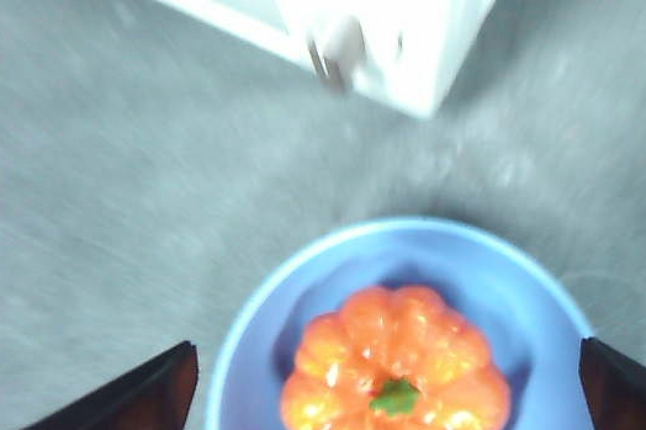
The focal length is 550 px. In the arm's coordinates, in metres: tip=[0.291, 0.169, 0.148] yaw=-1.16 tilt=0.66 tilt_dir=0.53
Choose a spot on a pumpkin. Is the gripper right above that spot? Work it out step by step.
Pumpkin: at (397, 404)
Going straight down, the gripper lands at: (406, 367)
Offset right in the picture ≈ -0.003 m
Offset up in the picture ≈ -0.012 m
Picture right, in the arm's axes = (cos(yaw), sin(yaw)) = (cos(-1.16), sin(-1.16)) = (0.399, -0.917)
Picture up, in the arm's axes = (-sin(yaw), cos(yaw)) = (0.917, 0.399)
Move = offset right * picture right + offset up * picture up = -0.003 * (0.399, -0.917) + (-0.012) * (0.917, 0.399) = (-0.012, -0.002) m
New position = tip + move = (0.291, 0.169) + (-0.012, -0.002) = (0.279, 0.167) m
Distance to move = sqrt((-0.012)^2 + (-0.002)^2) = 0.012 m
Lined up (within 0.02 m)? 0.012 < 0.02, so yes
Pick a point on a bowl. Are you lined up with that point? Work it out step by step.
Bowl: at (261, 325)
Going straight down, the gripper lands at: (406, 367)
Offset right in the picture ≈ -0.054 m
Offset up in the picture ≈ 0.015 m
Picture right, in the arm's axes = (cos(yaw), sin(yaw)) = (cos(-1.16), sin(-1.16)) = (0.399, -0.917)
Picture up, in the arm's axes = (-sin(yaw), cos(yaw)) = (0.917, 0.399)
Move = offset right * picture right + offset up * picture up = -0.054 * (0.399, -0.917) + 0.015 * (0.917, 0.399) = (-0.008, 0.056) m
New position = tip + move = (0.291, 0.169) + (-0.008, 0.056) = (0.283, 0.225) m
Distance to move = sqrt((-0.008)^2 + 0.056^2) = 0.057 m
Lined up (within 0.02 m)? 0.057 >= 0.02, so no
